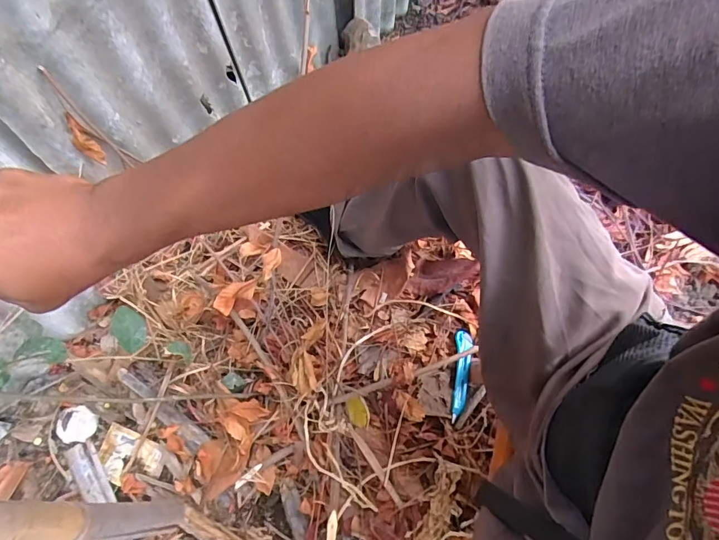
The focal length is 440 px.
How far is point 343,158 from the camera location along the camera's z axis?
21.8cm

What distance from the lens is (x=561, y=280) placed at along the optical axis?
45.2 centimetres

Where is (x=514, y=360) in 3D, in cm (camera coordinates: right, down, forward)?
(18.0, 10.5, 51.2)

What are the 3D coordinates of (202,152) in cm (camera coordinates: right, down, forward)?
(-8.5, -6.4, 23.9)

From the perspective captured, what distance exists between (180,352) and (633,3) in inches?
26.07

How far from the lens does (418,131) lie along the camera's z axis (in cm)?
20.1

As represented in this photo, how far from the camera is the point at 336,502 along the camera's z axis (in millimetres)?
653

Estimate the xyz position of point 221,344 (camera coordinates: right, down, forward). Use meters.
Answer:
(-0.237, 0.128, 0.757)

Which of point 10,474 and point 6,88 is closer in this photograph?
point 6,88

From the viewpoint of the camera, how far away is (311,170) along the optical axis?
0.226 meters

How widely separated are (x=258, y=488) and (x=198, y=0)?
74.4 centimetres

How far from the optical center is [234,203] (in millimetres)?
249

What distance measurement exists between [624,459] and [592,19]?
30.4 centimetres

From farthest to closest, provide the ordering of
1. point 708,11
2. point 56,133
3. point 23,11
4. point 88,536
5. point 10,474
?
point 10,474, point 56,133, point 23,11, point 88,536, point 708,11

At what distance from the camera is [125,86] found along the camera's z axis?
637 mm

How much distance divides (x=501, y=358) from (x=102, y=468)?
0.627 metres

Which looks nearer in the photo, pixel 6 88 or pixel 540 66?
pixel 540 66

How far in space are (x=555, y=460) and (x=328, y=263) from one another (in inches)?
21.10

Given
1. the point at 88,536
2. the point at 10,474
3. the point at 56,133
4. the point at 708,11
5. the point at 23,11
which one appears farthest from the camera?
the point at 10,474

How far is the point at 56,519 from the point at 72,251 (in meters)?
0.275

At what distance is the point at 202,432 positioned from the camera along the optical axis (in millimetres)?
703

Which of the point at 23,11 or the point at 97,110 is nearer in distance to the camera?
the point at 23,11

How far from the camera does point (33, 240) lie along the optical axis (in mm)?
255
